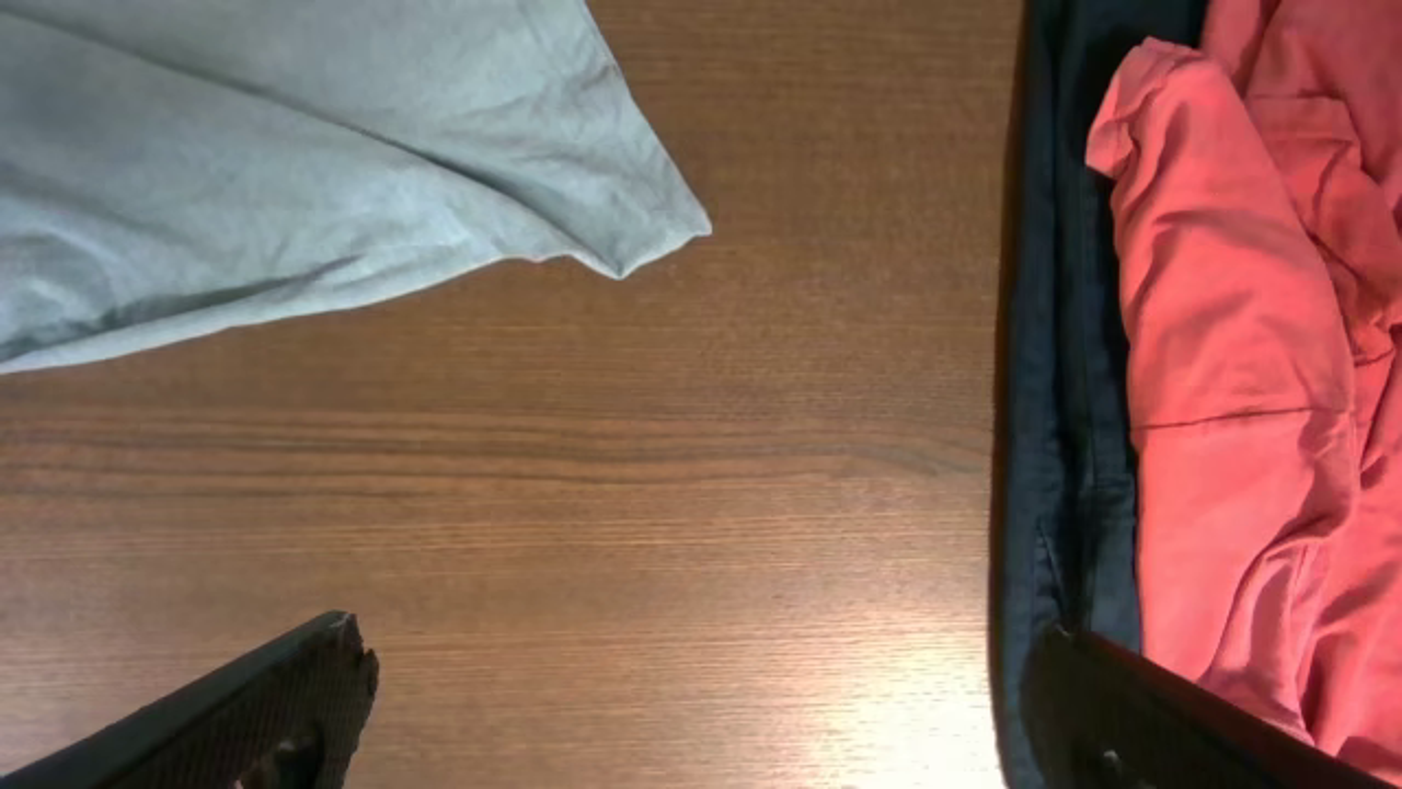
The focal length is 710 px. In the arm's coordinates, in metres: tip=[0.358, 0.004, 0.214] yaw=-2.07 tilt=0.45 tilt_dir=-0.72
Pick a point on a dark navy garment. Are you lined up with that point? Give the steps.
Dark navy garment: at (1063, 566)
Spot straight below the gripper: (643, 477)
Offset right in the image ≈ 0.191 m
Offset up in the image ≈ -0.041 m
Image right, in the arm's axes = (cos(yaw), sin(yaw)) = (cos(-2.07), sin(-2.07)) = (-0.479, -0.878)
Image up, in the arm's axes = (-sin(yaw), cos(yaw)) = (0.878, -0.479)
Move = offset right · image right + offset up · image up = 0.191 · (-0.479, -0.878) + (-0.041) · (0.878, -0.479) = (-0.127, -0.148) m
Goal = tip + move = (0.358, 0.004) + (-0.127, -0.148) = (0.231, -0.144) m
Length of the move = √((-0.127)² + (-0.148)²) = 0.195 m
Lined up (within 0.02 m)? 0.195 ≥ 0.02, so no
